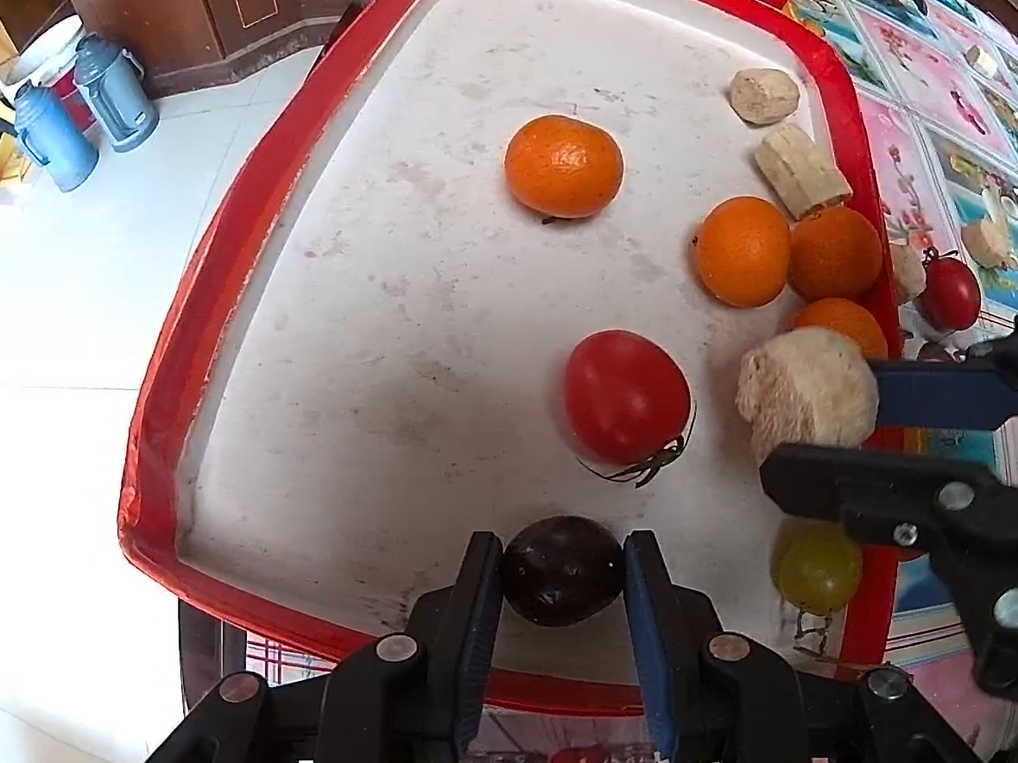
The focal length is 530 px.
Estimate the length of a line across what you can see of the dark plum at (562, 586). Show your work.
Actual size: about 2.6 cm
Opposite edges: (562, 515), (562, 627)
Apparent size = 627 - 515 = 112 px
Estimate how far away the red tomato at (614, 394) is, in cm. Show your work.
Actual size: about 3.8 cm
Opposite edges: (574, 347), (671, 462)
Apparent size = sqrt((671 - 574)^2 + (462 - 347)^2) = 150 px
Depth = focal length * actual size / apparent size = 530 * 3.8 / 150 = 13.4 cm
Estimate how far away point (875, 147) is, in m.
0.229
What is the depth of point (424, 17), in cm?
18.3
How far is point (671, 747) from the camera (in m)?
0.067
